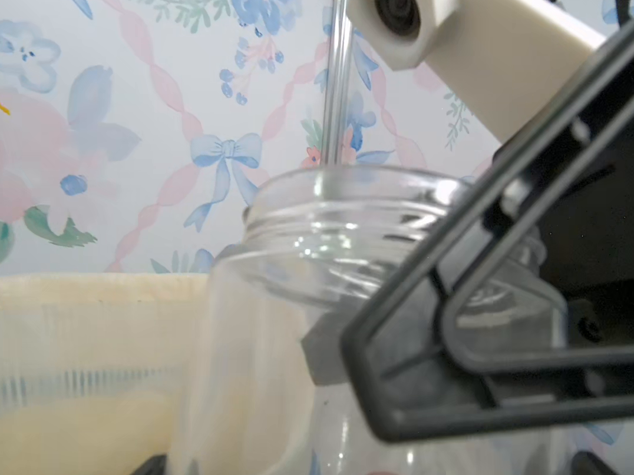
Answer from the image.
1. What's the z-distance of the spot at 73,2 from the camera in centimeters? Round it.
56 centimeters.
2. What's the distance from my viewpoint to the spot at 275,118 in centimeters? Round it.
80 centimeters.
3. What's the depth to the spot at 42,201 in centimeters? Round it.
57 centimeters.
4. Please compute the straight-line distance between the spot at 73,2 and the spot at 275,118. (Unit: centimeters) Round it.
33 centimeters.
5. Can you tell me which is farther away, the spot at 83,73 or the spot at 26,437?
The spot at 83,73.
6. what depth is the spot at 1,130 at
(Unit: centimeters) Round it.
53 centimeters.
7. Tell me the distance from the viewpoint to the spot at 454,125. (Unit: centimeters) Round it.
69 centimeters.
